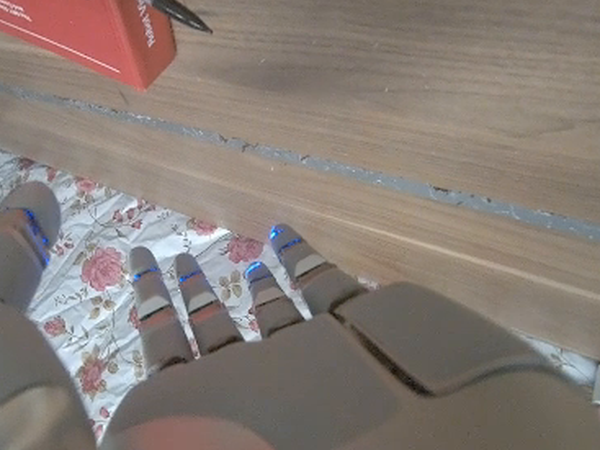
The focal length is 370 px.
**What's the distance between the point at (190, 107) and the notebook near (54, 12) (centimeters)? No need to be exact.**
13 centimeters

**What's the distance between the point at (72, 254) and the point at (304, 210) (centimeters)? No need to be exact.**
48 centimeters

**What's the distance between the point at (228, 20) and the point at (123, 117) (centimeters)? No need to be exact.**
22 centimeters

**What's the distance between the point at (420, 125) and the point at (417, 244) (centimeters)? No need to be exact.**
17 centimeters

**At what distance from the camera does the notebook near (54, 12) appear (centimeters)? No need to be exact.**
22 centimeters

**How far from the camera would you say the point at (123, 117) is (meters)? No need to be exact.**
0.39 meters

